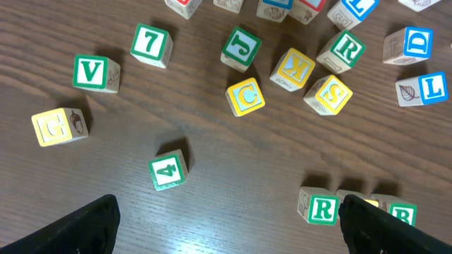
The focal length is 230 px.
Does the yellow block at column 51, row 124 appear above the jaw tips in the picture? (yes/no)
Yes
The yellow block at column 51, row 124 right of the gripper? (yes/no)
No
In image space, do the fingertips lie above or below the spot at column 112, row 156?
Below
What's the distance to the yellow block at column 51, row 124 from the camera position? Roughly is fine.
Roughly 8 inches
